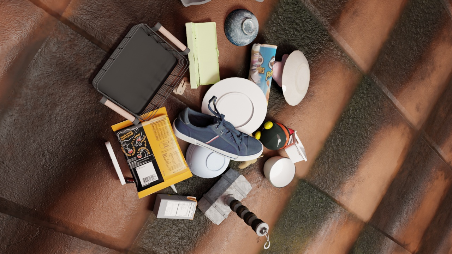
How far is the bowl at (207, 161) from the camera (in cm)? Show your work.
Opposite edges: (186, 151), (225, 169)
Real span ≈ 14.0 cm
Apparent span = √((225 − 186)² + (169 − 151)²) = 43 px
Focal length ≈ 320 px
Distance = focal length × real span ÷ apparent span = 320 × 14.0 ÷ 43 = 104.2 cm
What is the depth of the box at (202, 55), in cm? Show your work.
Opposite edges: (200, 22), (205, 85)
Real span ≈ 18.7 cm
Apparent span = √((205 − 200)² + (85 − 22)²) = 63 px
Distance = focal length × real span ÷ apparent span = 320 × 18.7 ÷ 63 = 95.0 cm
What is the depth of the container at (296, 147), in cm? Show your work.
Opposite edges: (293, 133), (306, 161)
Real span ≈ 11.0 cm
Apparent span = √((306 − 293)² + (161 − 133)²) = 31 px
Distance = focal length × real span ÷ apparent span = 320 × 11.0 ÷ 31 = 113.5 cm
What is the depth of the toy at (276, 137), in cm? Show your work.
Opposite edges: (254, 136), (294, 136)
Real span ≈ 13.8 cm
Apparent span = 294 − 254 = 40 px
Distance = focal length × real span ÷ apparent span = 320 × 13.8 ÷ 40 = 110.4 cm
